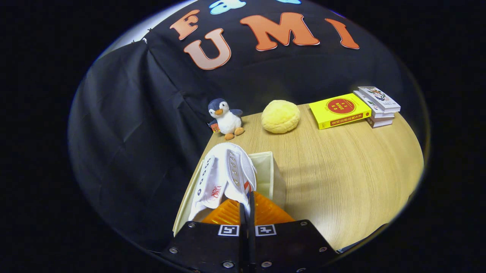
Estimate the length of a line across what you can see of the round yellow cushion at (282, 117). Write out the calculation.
True size ≈ 15.3 cm
Endpoints: (261, 117), (300, 117)
Size in pixels = 300 - 261 = 39 px
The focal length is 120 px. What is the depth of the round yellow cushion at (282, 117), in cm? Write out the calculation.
Distance = focal length × true size / size in pixels = 120 × 15.3 / 39 = 47.1 cm
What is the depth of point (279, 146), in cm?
45.6
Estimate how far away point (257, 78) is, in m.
0.623
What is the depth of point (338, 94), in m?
0.527
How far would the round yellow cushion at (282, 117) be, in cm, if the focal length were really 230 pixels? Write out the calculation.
Distance = focal length × true size / size in pixels = 230 × 15.3 / 39 = 90.2 cm
